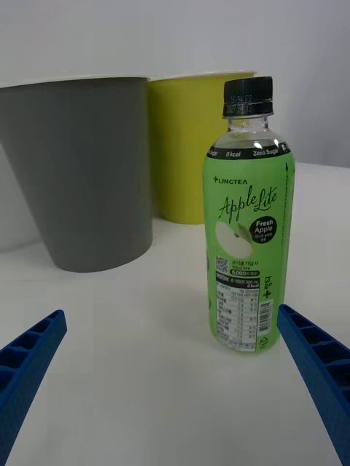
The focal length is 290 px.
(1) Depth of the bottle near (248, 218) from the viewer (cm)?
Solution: Around 18.3cm.
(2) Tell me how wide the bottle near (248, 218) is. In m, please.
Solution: 0.059m, roughly.
